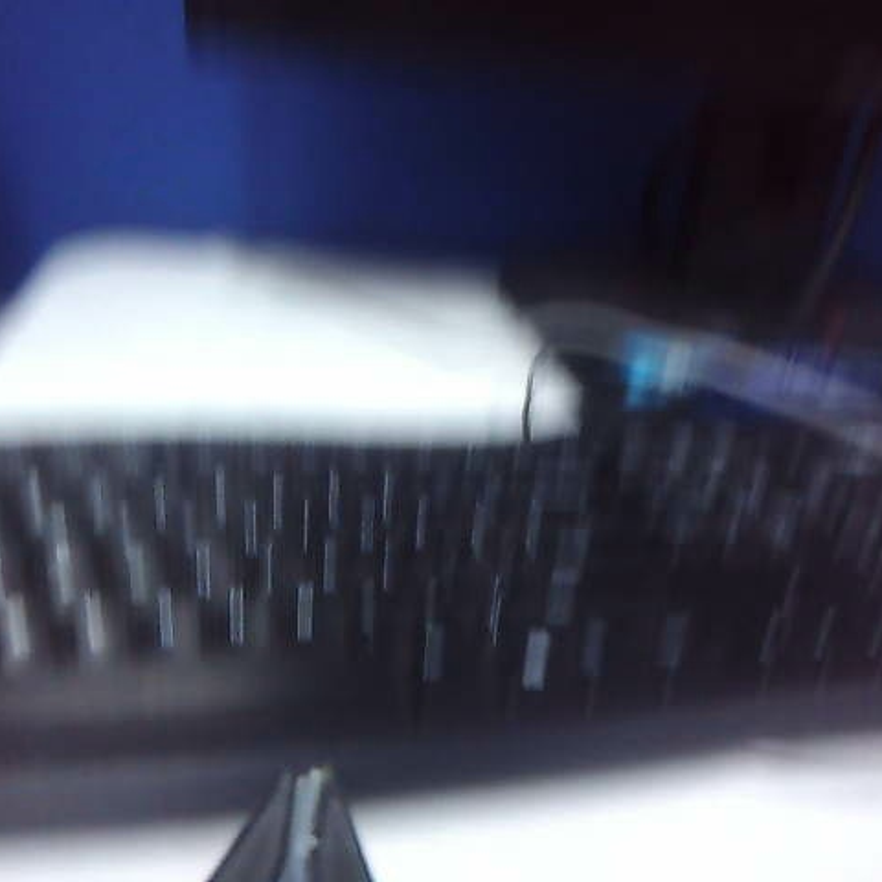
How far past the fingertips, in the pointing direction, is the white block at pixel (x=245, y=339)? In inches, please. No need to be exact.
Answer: about 13 inches
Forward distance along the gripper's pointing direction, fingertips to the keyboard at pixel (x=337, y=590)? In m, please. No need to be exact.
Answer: about 0.13 metres
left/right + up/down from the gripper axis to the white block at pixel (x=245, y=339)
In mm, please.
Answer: left: 68 millimetres, then down: 82 millimetres
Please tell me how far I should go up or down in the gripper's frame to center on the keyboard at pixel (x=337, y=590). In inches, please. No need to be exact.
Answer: down: 3 inches
